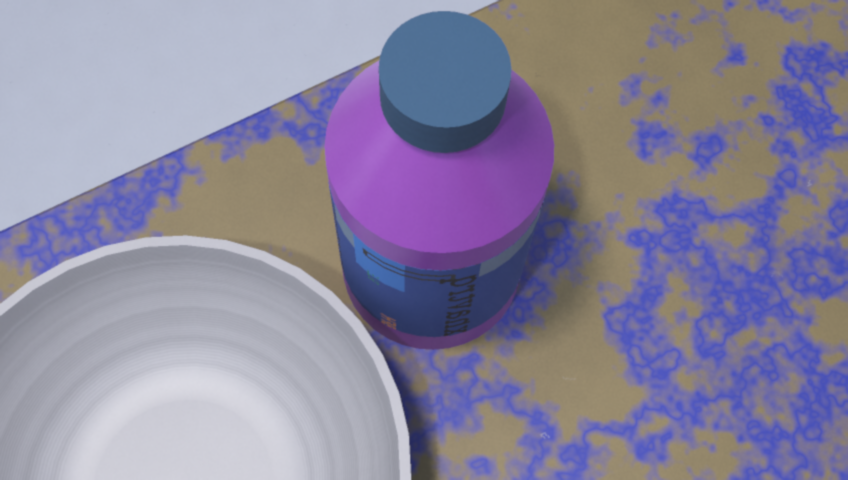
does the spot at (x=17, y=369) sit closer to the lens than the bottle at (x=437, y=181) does no
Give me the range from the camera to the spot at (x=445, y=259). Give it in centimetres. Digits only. 28.0
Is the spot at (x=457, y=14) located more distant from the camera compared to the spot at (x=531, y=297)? no
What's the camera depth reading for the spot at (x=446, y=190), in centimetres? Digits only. 26.4
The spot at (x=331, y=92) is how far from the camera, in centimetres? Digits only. 39.3
